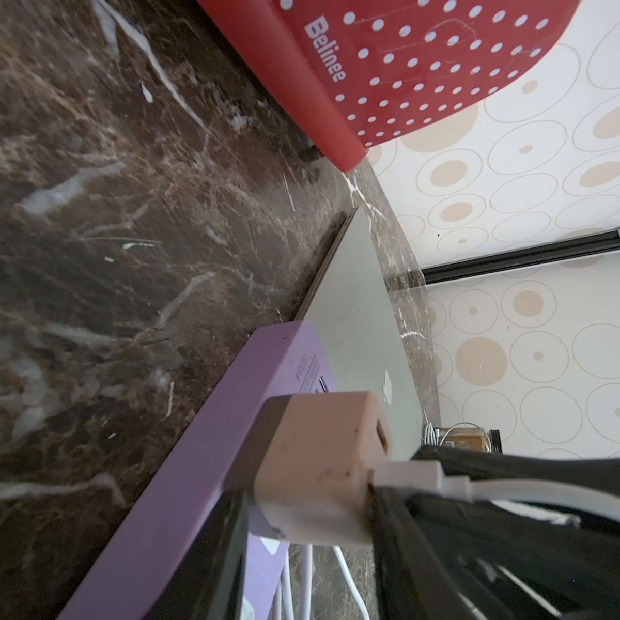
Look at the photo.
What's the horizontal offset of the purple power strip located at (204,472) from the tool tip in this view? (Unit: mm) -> 34 millimeters left
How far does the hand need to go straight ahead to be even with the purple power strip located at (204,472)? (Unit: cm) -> 1.9 centimeters
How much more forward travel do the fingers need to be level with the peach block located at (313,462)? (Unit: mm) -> 10 millimeters
